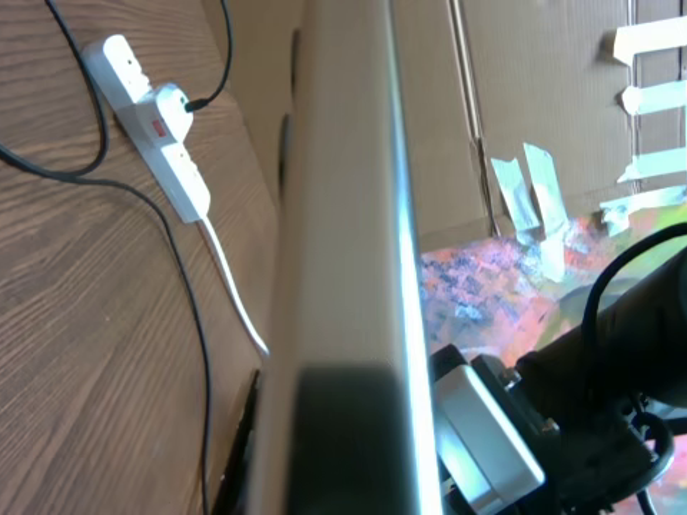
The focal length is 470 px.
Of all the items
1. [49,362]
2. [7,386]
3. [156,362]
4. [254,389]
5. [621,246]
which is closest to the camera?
[7,386]

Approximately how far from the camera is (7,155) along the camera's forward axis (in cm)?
31.5

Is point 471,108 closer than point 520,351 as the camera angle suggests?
Yes

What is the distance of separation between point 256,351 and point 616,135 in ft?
2.70

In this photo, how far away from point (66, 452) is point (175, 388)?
0.15 m

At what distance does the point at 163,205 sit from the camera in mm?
515

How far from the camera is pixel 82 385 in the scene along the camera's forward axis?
1.102ft

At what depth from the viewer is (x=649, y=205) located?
995 millimetres

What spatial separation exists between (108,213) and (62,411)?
17.6 cm

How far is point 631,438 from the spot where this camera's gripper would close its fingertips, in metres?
0.17

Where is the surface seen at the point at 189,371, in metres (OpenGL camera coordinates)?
(-0.160, -0.118, -0.487)

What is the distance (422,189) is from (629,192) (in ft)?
1.47

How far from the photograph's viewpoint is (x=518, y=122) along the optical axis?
3.010ft

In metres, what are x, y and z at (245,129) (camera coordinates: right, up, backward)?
(-0.188, 0.246, -0.898)

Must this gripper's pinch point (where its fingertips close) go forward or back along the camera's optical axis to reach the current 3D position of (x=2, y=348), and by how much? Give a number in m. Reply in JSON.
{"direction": "forward", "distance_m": 0.186}

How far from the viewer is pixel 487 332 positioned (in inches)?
44.52

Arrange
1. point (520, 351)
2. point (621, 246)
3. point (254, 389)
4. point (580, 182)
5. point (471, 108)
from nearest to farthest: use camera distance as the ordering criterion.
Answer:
point (254, 389) < point (471, 108) < point (580, 182) < point (621, 246) < point (520, 351)

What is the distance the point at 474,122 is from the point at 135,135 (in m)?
0.66

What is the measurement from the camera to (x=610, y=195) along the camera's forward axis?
98.4 centimetres

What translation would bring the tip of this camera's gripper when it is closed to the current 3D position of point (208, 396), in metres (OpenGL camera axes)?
(-0.149, -0.118, -0.415)

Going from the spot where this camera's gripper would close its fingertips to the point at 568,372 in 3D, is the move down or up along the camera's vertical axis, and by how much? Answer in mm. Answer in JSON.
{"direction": "down", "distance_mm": 20}

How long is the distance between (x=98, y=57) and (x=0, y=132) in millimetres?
149

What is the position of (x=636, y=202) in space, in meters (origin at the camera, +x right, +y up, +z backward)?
(0.638, 0.120, -0.992)

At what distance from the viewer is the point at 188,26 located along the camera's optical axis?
72.8cm

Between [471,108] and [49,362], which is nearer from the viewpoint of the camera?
[49,362]

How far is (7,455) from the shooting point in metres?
0.27
